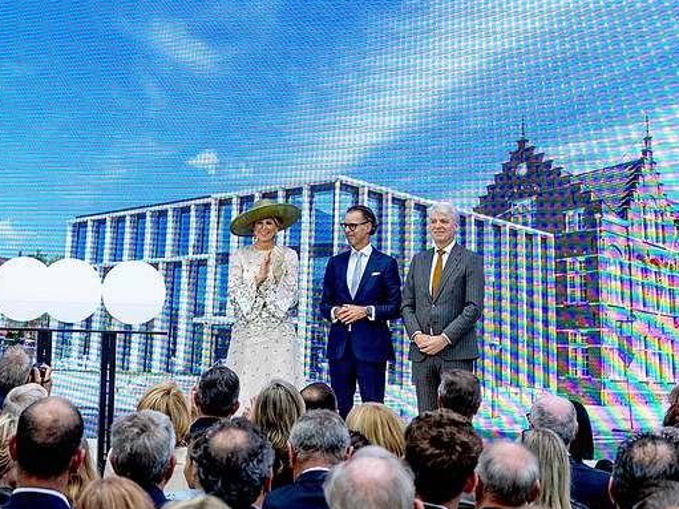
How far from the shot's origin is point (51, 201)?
919cm

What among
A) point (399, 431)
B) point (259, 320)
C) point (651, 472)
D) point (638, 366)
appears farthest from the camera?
point (638, 366)

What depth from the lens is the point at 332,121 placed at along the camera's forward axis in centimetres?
876

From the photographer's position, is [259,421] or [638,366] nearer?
[259,421]

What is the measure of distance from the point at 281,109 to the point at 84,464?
5.83 meters

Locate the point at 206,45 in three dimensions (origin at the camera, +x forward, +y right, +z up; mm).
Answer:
(8981, -1112, 1746)

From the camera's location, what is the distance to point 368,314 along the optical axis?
21.7 ft

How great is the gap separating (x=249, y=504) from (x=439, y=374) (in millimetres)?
3857

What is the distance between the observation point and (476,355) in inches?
257

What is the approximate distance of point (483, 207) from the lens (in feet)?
27.8

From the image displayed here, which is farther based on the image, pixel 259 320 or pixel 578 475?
pixel 259 320

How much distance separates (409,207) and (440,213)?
198 centimetres

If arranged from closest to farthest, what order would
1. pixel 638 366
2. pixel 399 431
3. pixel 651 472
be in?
pixel 651 472
pixel 399 431
pixel 638 366

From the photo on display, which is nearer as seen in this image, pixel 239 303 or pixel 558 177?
pixel 239 303

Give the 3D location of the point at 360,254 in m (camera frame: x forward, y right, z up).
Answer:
(6.82, 0.13, 0.00)

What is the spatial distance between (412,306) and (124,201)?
3.38m

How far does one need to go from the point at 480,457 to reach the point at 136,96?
6672 mm

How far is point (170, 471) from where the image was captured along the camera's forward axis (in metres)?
3.06

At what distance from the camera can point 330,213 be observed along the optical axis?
8638 mm

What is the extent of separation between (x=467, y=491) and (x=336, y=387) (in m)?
3.79

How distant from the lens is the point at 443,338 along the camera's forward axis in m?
6.42

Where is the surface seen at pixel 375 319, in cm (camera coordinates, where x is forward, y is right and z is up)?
(663, 22, -40)

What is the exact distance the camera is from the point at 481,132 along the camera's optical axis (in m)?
8.52
